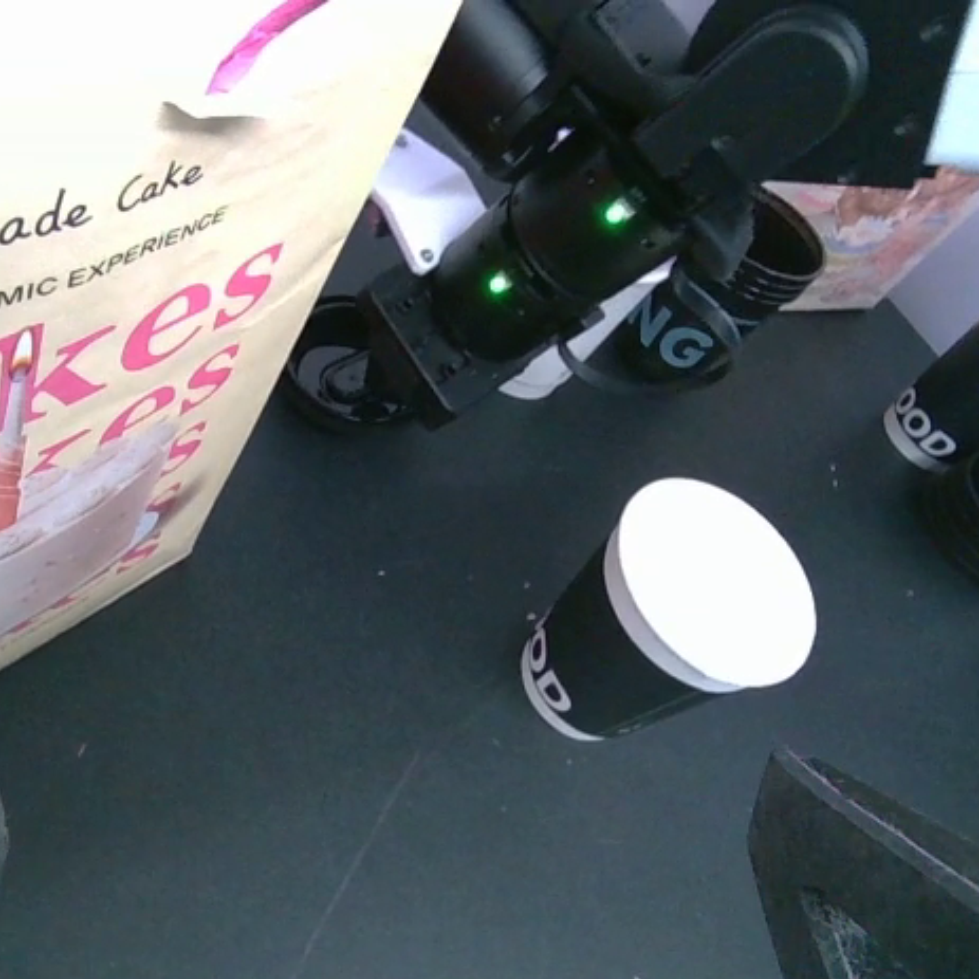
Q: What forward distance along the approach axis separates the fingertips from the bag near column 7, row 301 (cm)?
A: 5.0 centimeters or so.
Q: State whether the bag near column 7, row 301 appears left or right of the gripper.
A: For the bag near column 7, row 301, it's left.
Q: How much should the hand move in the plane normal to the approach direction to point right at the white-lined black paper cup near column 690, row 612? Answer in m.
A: The gripper should go 0.111 meters right and 0.091 meters down.
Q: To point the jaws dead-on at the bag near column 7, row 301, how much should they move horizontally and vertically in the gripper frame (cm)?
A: The in-plane displacement from the gripper axis to the bag near column 7, row 301 amounts to 5.6 centimeters left and 4.7 centimeters up.
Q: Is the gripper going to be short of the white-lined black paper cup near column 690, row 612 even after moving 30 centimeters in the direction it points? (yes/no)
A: no
